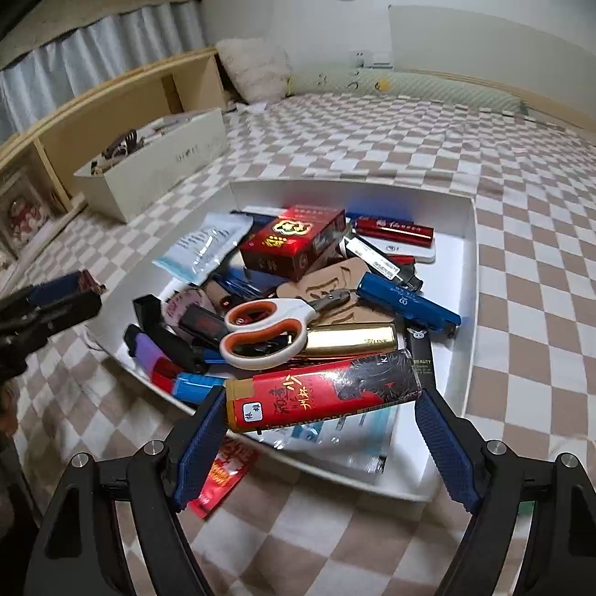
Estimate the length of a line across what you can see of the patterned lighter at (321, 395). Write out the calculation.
Real size ≈ 2.4 cm
Edges: (316, 364), (326, 420)
Size in pixels = √((326 - 316)² + (420 - 364)²) = 57 px
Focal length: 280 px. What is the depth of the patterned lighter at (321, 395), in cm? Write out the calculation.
Distance = focal length · real size / size in pixels = 280 · 2.4 / 57 = 11.8 cm
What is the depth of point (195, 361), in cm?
19.0
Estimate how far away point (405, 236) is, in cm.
26.0
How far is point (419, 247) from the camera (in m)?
0.26
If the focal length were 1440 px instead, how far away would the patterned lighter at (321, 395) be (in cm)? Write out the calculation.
Distance = focal length · real size / size in pixels = 1440 · 2.4 / 57 = 60.6 cm
